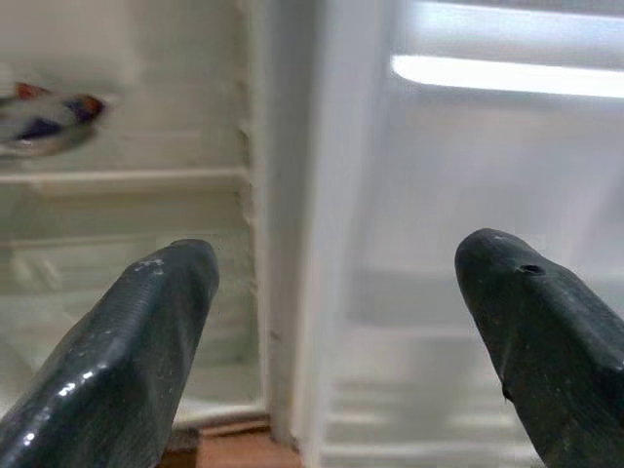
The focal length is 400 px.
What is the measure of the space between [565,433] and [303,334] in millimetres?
345

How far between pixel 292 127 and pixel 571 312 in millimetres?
254

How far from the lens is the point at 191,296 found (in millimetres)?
81

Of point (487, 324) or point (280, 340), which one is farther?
point (280, 340)

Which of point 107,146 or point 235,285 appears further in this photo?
point 235,285

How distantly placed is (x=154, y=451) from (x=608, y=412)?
7.5 cm

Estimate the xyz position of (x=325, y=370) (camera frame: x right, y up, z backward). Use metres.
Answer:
(0.009, -0.122, -0.357)

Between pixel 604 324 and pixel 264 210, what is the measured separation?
0.31 meters

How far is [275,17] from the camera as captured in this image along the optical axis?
24.2cm

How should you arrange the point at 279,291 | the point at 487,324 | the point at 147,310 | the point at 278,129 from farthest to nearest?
the point at 279,291 → the point at 278,129 → the point at 487,324 → the point at 147,310

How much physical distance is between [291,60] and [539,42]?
0.477 feet

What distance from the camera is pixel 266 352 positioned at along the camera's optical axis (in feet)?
1.69

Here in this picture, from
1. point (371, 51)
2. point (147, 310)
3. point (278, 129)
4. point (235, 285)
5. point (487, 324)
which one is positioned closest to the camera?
point (147, 310)

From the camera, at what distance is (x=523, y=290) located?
2.95 inches

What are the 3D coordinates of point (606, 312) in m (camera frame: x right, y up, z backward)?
(0.047, -0.013, -0.064)

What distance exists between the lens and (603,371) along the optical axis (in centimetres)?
5.8

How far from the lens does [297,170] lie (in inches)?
12.38

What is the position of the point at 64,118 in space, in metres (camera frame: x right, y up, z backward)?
(-0.297, 0.138, -0.467)

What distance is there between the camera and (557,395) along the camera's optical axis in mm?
66

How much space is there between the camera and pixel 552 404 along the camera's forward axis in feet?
0.22

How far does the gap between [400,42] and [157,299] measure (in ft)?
0.53

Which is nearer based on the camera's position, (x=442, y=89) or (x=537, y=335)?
(x=537, y=335)

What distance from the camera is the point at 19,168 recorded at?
1.409ft
